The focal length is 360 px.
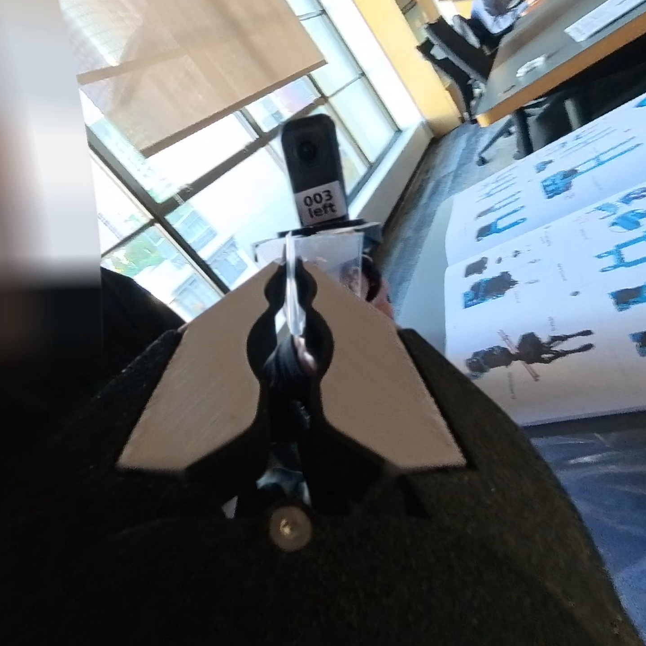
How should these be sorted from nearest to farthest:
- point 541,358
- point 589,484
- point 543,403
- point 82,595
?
point 82,595 → point 589,484 → point 543,403 → point 541,358

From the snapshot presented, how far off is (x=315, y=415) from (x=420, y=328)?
0.967ft

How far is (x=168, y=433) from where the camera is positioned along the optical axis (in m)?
0.068

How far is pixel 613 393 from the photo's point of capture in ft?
0.672

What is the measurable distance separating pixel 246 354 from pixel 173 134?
84.42 inches

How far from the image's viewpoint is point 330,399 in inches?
3.05

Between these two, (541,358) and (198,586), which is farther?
(541,358)

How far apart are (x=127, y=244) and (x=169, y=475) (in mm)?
2027

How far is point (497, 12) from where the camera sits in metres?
3.010

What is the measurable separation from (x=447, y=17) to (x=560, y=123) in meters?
4.966

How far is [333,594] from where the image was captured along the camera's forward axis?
0.048 meters

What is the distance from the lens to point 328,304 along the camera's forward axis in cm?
10.5

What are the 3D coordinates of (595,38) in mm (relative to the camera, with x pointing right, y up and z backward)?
(509, 538, -689)

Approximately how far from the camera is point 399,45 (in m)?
3.857

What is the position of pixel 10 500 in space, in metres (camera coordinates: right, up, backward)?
(-0.207, -0.116, -0.230)

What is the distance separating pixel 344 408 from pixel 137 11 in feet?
8.712

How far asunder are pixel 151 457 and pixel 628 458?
20.6cm

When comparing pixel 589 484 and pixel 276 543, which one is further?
pixel 589 484

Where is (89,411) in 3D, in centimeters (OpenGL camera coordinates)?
(-4.8, -1.8, -7.1)

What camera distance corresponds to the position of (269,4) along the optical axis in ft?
8.875

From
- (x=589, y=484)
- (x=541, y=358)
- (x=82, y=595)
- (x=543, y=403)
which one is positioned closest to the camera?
(x=82, y=595)

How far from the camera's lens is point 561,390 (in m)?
0.223

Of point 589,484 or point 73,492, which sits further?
point 589,484
